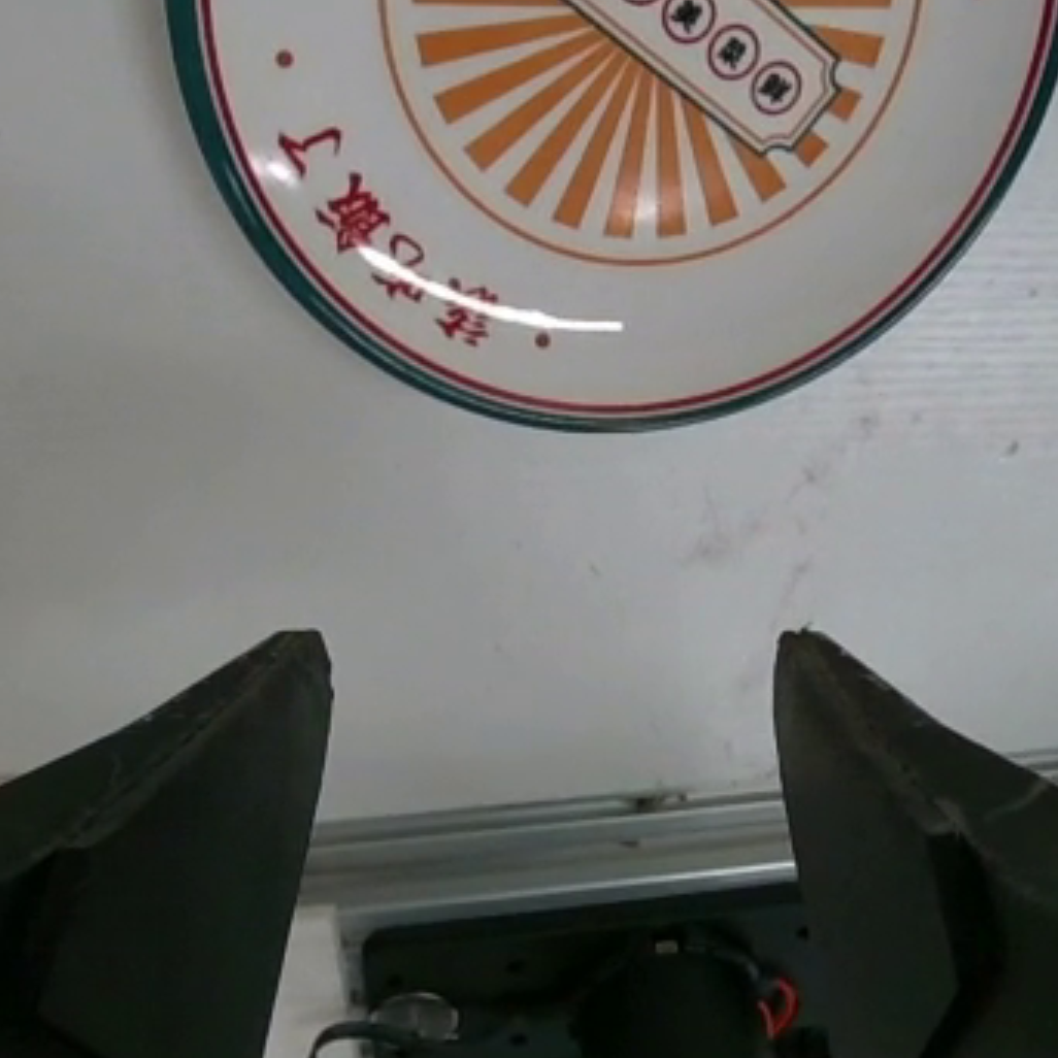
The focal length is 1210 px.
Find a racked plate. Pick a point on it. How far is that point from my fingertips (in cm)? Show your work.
Where the fingertips would meet: pixel (542, 657), depth ≈ 14.9 cm
Racked plate: pixel (614, 81), depth ≈ 25.3 cm
Forward = object depth - fingertip depth = 25.3 - 14.9 = 10.4 cm
Right of the fingertips ≈ 1.1 cm
Down from the fingertips ≈ -10.9 cm
Total distance = sqrt(forward^2 + right^2 + down^2) = sqrt(10.4^2 + 1.1^2 + (-10.9)^2) = 15.1 cm
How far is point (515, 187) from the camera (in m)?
0.264
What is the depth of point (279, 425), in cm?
28.9
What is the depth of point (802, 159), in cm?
27.1
